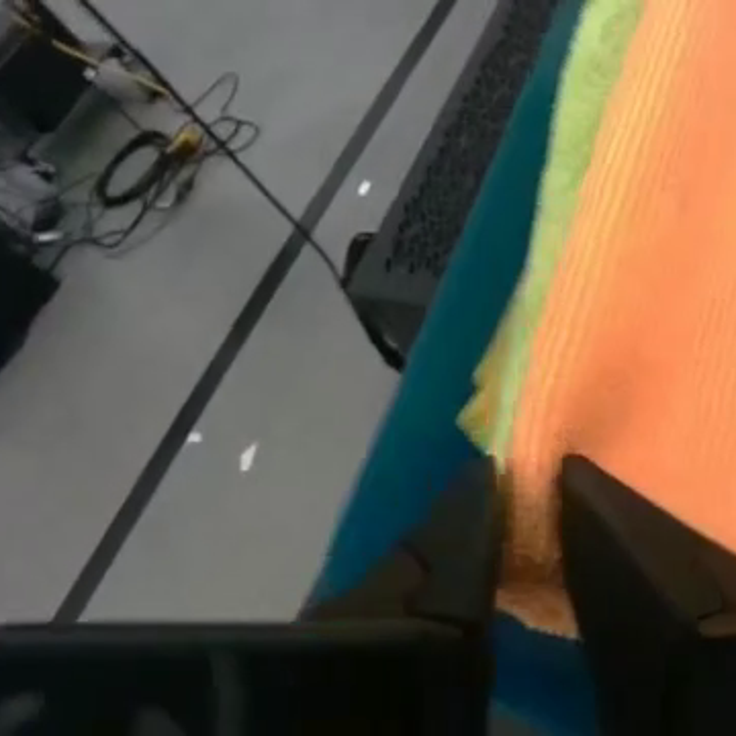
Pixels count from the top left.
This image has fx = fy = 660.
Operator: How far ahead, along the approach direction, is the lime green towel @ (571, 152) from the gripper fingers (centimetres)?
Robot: Roughly 4.7 centimetres ahead of the tips.
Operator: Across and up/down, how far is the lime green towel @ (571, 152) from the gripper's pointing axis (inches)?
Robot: It's 0.4 inches right and 2.0 inches up.
